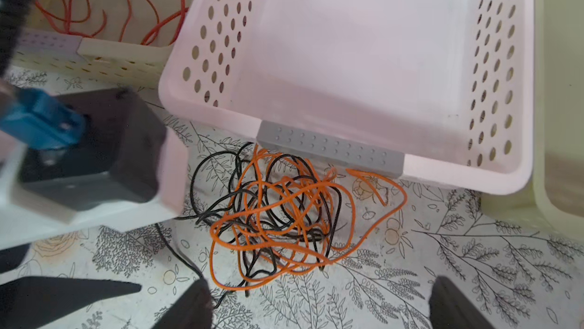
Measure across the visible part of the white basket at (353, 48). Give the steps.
Physical span ~ 21.2 cm
Edge pixels: (187, 19), (533, 19)
Apparent span = 533 - 187 = 346 px
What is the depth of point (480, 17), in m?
0.265
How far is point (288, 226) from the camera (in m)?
0.233
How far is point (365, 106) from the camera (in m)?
0.262
